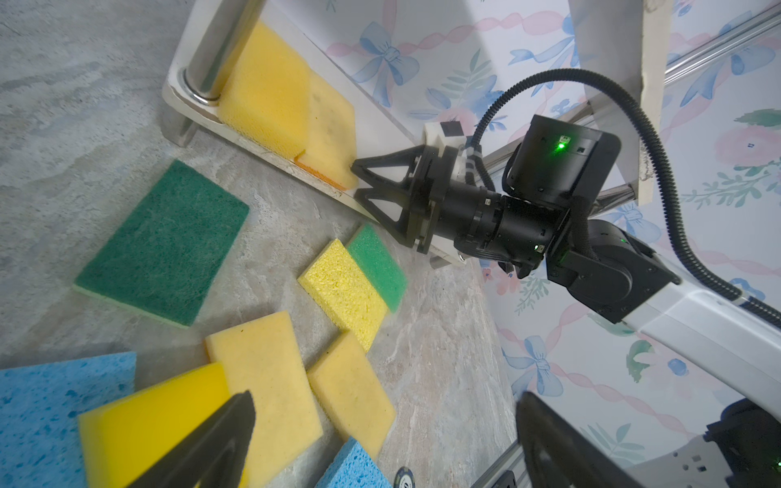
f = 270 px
<question>The pale yellow sponge located at (x=256, y=348) within 10cm of the fingers' ends? True or false?</question>
<answer>False.</answer>
<question>What is the forward (approach-axis) distance from the jaw tips to the blue sponge located at (x=79, y=388), in centimetres? Reply in plain English.</question>
<answer>It's 4.9cm.</answer>
<question>Is the green sponge located at (x=153, y=270) less than 33cm from where the fingers end? True or false?</question>
<answer>True.</answer>
<question>Measure the sideways offset of the blue sponge located at (x=79, y=388) from the jaws. In centimetres, please. Reply in plain English.</question>
<answer>My estimate is 17.6cm left.</answer>
